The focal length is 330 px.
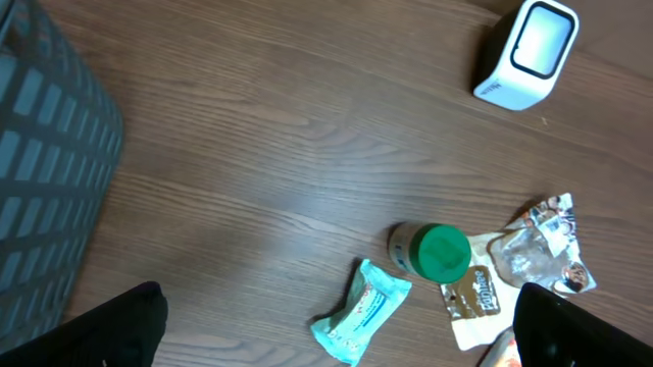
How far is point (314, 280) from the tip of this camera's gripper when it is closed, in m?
0.334

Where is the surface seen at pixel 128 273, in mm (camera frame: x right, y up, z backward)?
(-226, -101, -372)

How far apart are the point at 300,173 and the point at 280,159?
31 mm

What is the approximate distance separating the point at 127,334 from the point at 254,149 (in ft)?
1.132

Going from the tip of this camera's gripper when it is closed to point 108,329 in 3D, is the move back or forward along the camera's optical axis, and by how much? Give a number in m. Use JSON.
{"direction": "back", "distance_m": 0.022}

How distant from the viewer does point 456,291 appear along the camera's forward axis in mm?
447

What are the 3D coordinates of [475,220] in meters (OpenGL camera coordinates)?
(0.211, -0.052, -0.473)

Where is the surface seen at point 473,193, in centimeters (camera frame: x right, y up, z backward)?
(20.9, -1.3, -47.5)

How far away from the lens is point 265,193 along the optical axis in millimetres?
412

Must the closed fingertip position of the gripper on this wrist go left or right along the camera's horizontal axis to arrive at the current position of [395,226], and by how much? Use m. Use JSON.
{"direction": "right", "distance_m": 0.091}

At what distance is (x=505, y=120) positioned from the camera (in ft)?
1.629

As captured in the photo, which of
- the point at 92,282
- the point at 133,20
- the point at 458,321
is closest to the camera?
the point at 92,282

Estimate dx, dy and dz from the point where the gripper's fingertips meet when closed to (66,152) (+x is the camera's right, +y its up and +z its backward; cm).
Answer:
(-19.6, 5.8, -15.2)

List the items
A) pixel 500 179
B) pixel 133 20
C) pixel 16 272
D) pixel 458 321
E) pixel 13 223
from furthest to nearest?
pixel 500 179
pixel 458 321
pixel 133 20
pixel 16 272
pixel 13 223

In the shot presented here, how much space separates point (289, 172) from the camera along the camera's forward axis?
42.0 cm

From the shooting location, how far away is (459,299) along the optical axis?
447 millimetres

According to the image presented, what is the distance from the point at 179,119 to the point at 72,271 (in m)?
0.196

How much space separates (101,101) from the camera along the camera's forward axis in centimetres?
29.4

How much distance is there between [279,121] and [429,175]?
218 millimetres

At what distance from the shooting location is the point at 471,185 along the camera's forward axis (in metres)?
0.475

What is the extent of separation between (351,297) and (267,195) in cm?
16.1

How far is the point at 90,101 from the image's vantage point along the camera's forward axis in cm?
26.7

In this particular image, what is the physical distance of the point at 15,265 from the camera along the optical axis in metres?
0.220

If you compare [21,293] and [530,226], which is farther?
[530,226]

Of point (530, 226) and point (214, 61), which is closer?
point (214, 61)

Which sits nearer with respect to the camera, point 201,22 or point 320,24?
point 201,22

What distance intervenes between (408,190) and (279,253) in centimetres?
19.2
